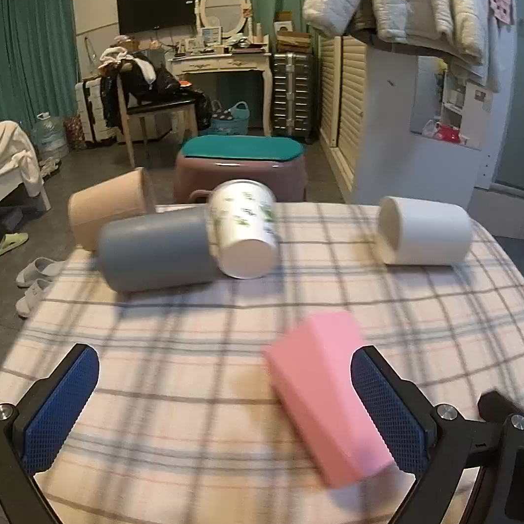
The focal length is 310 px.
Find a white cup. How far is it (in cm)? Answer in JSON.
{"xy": [240, 206], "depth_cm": 28.6}
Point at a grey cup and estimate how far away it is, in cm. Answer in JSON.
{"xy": [163, 249], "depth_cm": 25.3}
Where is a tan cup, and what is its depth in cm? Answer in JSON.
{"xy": [127, 195], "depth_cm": 30.3}
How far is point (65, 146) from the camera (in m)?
2.428
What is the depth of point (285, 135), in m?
2.171
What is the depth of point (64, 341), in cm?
24.3
